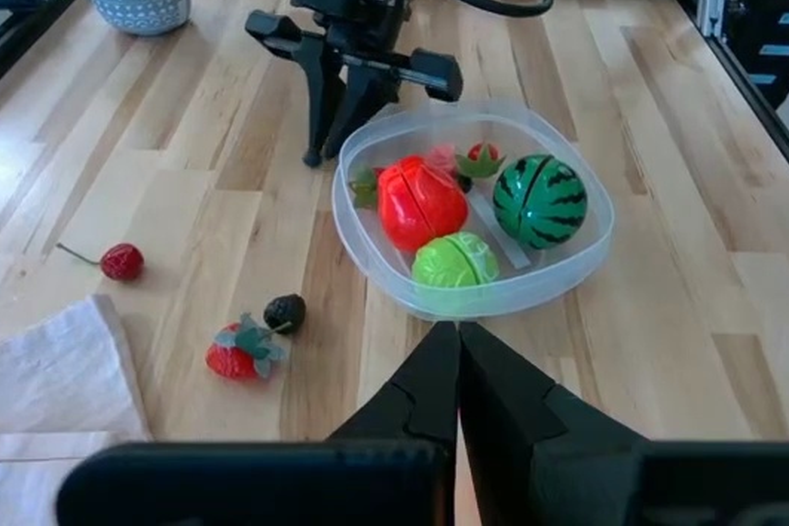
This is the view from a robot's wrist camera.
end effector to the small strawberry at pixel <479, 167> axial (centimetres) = 26
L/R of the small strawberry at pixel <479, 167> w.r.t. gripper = right
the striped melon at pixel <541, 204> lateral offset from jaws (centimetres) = right: 6
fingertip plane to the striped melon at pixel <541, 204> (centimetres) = 20
